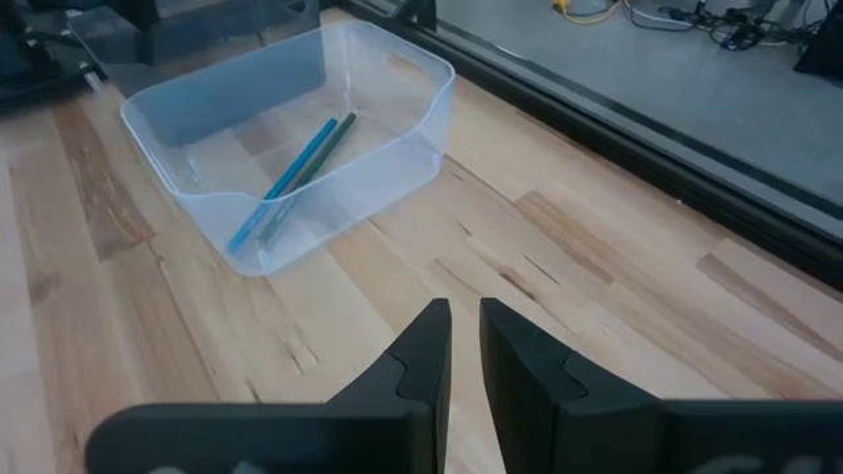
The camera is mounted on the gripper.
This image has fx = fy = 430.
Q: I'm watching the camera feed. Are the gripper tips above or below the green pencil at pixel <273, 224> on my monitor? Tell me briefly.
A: The gripper tips appear below the green pencil at pixel <273, 224> in the picture.
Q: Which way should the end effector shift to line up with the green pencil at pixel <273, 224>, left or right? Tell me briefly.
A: The answer is left.
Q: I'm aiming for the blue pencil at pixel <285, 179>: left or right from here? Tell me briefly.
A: It's left for the blue pencil at pixel <285, 179>.
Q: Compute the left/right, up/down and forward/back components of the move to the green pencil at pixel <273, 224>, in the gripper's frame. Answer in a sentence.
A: Move the gripper 102 mm to the left, 26 mm down and 149 mm forward.
